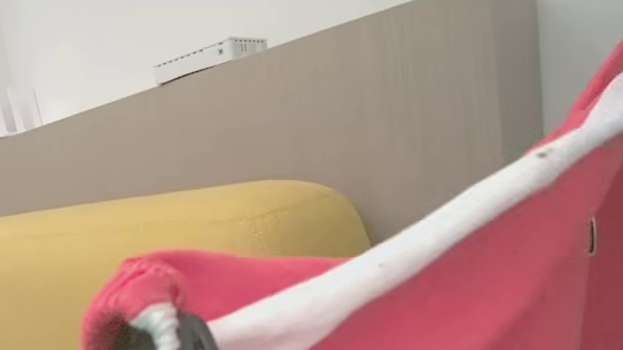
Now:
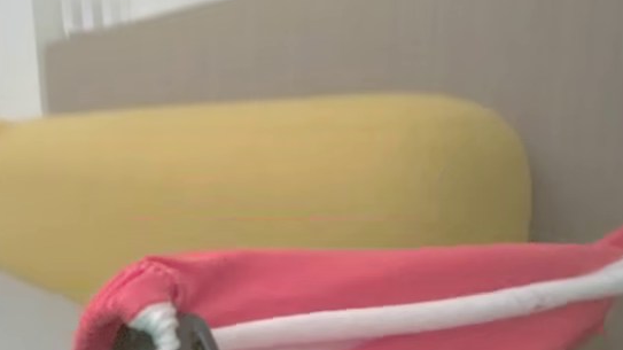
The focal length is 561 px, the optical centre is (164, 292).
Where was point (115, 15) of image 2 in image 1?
[26, 119]
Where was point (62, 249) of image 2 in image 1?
[3, 344]
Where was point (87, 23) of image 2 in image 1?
[1, 130]
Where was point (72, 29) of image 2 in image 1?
out of view
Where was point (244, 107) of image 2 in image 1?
[132, 205]
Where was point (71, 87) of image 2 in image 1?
out of view
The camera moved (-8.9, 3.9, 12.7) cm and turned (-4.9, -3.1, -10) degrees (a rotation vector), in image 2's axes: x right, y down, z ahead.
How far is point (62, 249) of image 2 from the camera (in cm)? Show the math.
In image 1: (3, 344)
Lens distortion: small
Without the rotation = (3, 344) rotated by (4.9, 3.1, 10) degrees = (33, 270)
Parallax in x = 33 − 62 = -29 px
Pixels from centre = 33 − 164 = -131 px
Depth = (focal length × move right − pixels from centre × move ahead) ÷ parallax = (561 × (-8.9) − (-131) × 12.7) ÷ (-29) = (-4992.9 − (-1663.7)) ÷ (-29) = -3329.2 ÷ (-29) = 114.8 cm
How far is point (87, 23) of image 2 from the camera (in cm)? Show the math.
In image 1: (1, 130)
Lens distortion: small
Without the rotation = (1, 130) rotated by (4.9, 3.1, 10) degrees = (64, 55)
Parallax in y = 55 − 23 = 32 px
Pixels from centre = 55 − 292 = -237 px
Depth = (focal length × move down − pixels from centre × move ahead) ÷ parallax = (561 × 3.9 − (-237) × 12.7) ÷ 32 = (2187.9 − (-3009.9)) ÷ 32 = 5197.8 ÷ 32 = 162.4 cm
